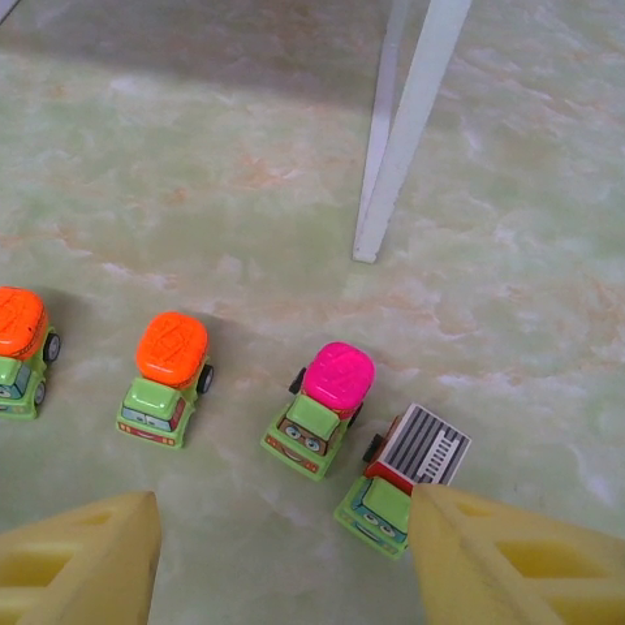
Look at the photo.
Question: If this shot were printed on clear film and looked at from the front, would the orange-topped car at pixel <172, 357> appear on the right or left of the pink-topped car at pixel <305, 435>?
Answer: Left.

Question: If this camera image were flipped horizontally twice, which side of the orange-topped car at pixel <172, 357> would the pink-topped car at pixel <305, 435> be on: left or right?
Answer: Right.

